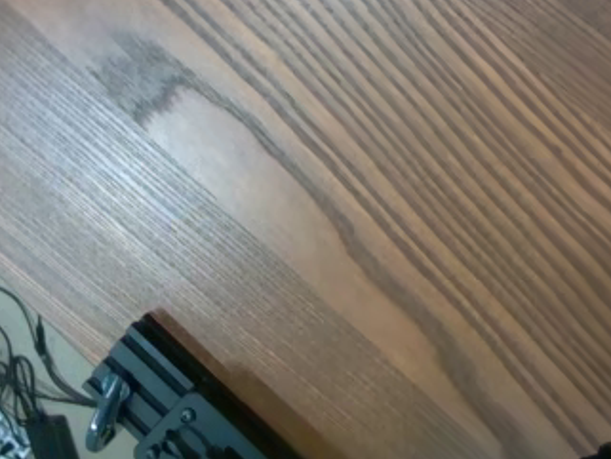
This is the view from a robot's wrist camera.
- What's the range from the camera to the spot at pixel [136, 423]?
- Maybe 0.368 m.
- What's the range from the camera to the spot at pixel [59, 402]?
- Maybe 1.478 m.
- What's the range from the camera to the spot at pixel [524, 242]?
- Maybe 0.300 m.
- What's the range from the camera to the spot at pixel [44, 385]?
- Maybe 1.477 m.
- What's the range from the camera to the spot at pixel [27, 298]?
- Maybe 0.392 m.
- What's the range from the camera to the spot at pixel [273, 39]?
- Maybe 0.312 m.
